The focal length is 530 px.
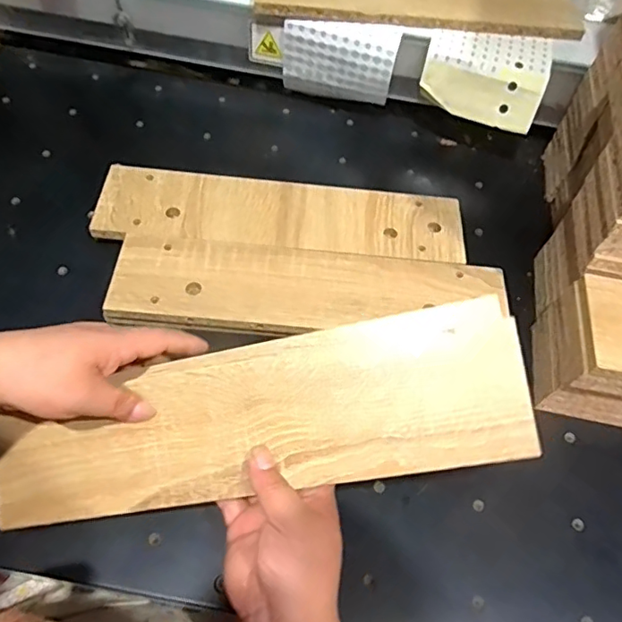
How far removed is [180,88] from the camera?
2.186ft

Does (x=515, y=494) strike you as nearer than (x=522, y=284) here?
Yes

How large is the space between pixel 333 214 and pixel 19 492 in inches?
14.61

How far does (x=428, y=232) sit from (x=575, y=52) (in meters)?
0.265

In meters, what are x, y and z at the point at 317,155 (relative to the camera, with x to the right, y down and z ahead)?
(0.007, -0.184, 0.636)

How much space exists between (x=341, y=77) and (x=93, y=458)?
49.6 cm

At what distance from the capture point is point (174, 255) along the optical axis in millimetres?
511

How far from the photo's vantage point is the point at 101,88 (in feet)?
2.165

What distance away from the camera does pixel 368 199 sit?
0.569m

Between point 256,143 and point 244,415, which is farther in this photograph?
point 256,143

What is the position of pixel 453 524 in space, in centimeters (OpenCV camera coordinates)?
(11.5, 17.3, 42.1)

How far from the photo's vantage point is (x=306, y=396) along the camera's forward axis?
0.356 meters

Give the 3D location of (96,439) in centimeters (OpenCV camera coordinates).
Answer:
(-15.1, 9.1, 36.9)

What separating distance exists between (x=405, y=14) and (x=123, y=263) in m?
0.405

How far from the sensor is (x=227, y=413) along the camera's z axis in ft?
1.188

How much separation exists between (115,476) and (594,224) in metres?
0.430

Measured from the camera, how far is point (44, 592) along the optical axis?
1.414 feet

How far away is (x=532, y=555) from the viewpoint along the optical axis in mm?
410

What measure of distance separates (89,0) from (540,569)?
28.88 inches

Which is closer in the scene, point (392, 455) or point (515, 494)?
point (392, 455)

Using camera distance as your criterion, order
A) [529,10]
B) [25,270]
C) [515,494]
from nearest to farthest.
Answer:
[515,494]
[25,270]
[529,10]

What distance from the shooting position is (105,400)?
13.26 inches

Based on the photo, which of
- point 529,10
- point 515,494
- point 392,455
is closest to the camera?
point 392,455
